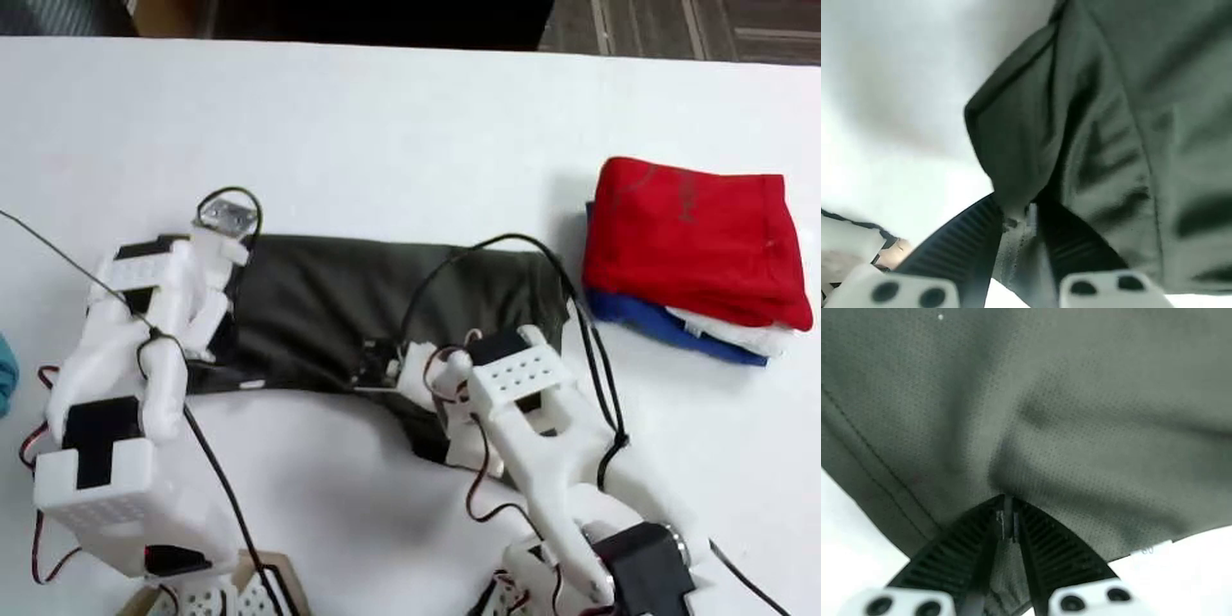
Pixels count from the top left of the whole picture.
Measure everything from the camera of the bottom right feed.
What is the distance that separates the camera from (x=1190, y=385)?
4.63 inches

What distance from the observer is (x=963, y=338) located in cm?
9.8

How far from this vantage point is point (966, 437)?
10.7 cm

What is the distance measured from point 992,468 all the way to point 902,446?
0.114 ft

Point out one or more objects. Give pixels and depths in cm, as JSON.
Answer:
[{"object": "dark shirt", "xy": [1065, 404], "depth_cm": 11.0}]

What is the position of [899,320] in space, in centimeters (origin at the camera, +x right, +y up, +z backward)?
(-4.1, 4.6, -9.5)

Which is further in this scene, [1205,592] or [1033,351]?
[1205,592]

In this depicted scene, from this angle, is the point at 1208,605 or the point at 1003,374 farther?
the point at 1208,605

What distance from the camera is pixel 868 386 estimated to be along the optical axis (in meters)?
0.103

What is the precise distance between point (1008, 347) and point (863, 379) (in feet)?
0.170

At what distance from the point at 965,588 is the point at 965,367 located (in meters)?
0.071

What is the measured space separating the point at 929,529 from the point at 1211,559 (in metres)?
0.133

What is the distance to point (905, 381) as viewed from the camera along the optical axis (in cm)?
10.3

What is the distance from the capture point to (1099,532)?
0.133 meters

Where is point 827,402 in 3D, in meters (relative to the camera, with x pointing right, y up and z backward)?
(-0.071, 0.021, -0.104)

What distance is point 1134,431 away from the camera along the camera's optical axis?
12.1cm

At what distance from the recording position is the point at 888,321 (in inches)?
3.73
